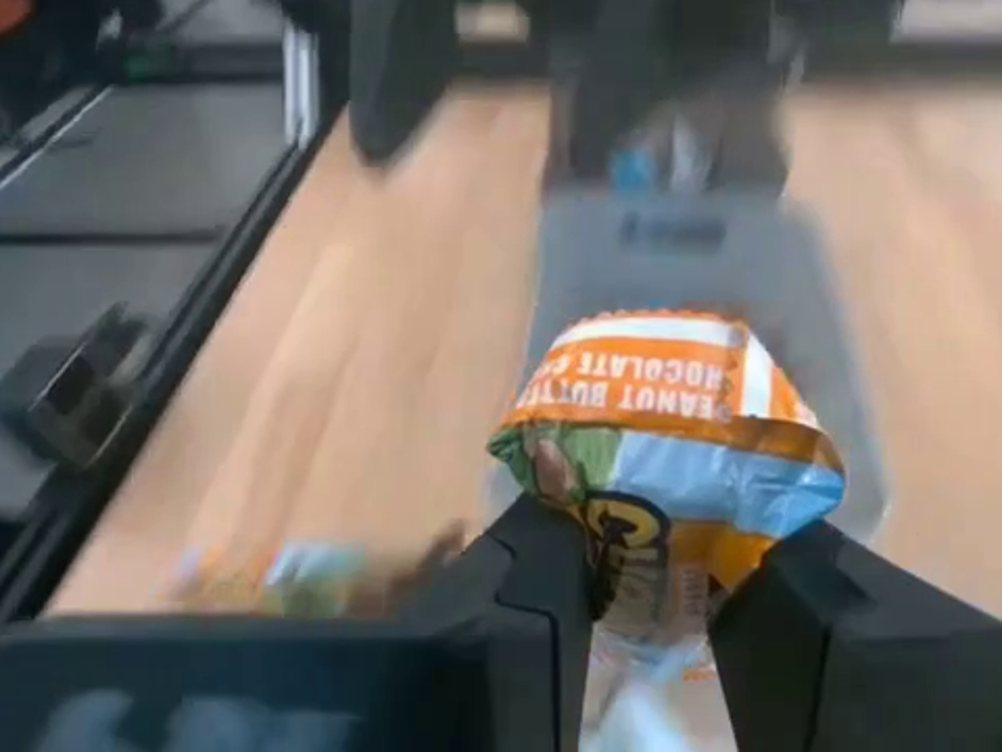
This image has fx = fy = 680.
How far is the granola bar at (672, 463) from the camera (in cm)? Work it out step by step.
True size ~ 2.9 cm
Edges: (585, 528), (787, 380)
Size in pixels = sqrt((787 - 585)**2 + (528 - 380)**2) = 250 px
Distance from the camera = focal length * true size / size in pixels = 680 * 2.9 / 250 = 7.9 cm
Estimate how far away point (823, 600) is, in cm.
6.4
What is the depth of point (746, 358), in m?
0.073
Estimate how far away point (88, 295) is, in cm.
162.3
